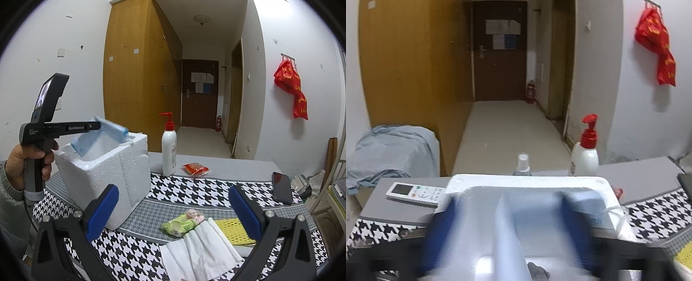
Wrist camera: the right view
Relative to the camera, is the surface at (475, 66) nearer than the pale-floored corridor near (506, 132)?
no
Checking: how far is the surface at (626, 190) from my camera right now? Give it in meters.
0.41 meters
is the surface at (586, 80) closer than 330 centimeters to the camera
yes
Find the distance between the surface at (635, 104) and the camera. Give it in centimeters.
126 centimeters
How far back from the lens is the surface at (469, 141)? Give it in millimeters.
2226 millimeters
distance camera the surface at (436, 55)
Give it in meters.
1.17 meters
